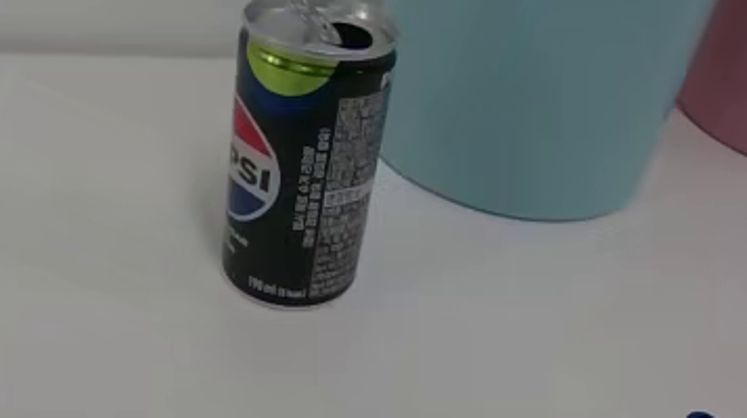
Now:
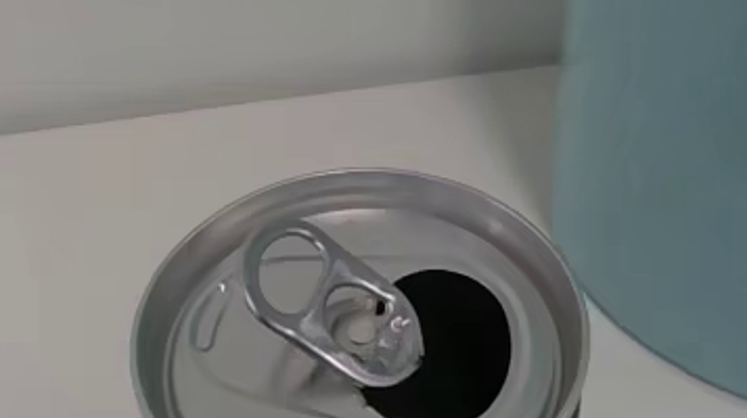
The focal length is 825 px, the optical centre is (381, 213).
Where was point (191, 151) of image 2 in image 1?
[140, 76]
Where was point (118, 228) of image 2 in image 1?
[97, 107]
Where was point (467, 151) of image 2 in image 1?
hidden
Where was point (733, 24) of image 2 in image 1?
out of view
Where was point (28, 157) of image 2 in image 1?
[24, 66]
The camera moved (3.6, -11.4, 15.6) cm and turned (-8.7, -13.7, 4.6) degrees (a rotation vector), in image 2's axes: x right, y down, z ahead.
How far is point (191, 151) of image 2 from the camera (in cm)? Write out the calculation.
Same point in image 1: (140, 76)
Lens distortion: small
Without the rotation = (140, 76) rotated by (8.7, 13.7, -4.6) degrees = (324, -37)
Shift in y = -37 - 151 = -188 px
Pixels from centre = -37 - 213 = -250 px
Depth = (focal length × move down - pixels from centre × move ahead) / shift = (825 × (-11.4) - (-250) × 15.6) / (-188) = (-9405 - (-3900)) / (-188) = -5505 / (-188) = 29.3 cm
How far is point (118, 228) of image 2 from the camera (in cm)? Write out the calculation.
Same point in image 1: (97, 107)
Lens distortion: small
Without the rotation = (97, 107) rotated by (8.7, 13.7, -4.6) degrees = (287, 0)
Shift in y = 0 - 228 = -228 px
Pixels from centre = 0 - 213 = -213 px
Depth = (focal length × move down - pixels from centre × move ahead) / shift = (825 × (-11.4) - (-213) × 15.6) / (-228) = (-9405 - (-3322.8)) / (-228) = -6082.2 / (-228) = 26.7 cm
